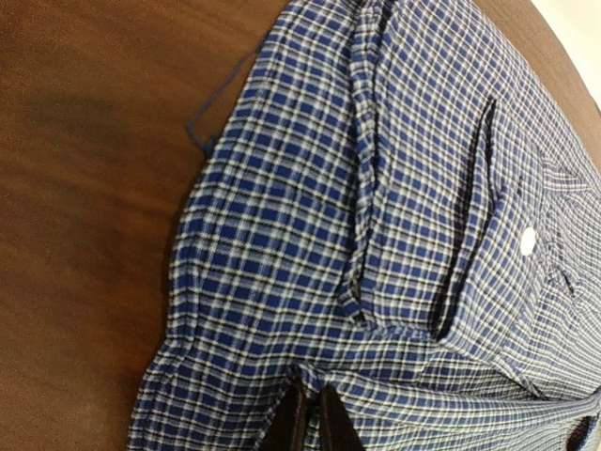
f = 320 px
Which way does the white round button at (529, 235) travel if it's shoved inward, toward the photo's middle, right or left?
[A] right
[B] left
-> B
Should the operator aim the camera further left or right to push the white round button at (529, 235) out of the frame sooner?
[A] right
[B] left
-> B
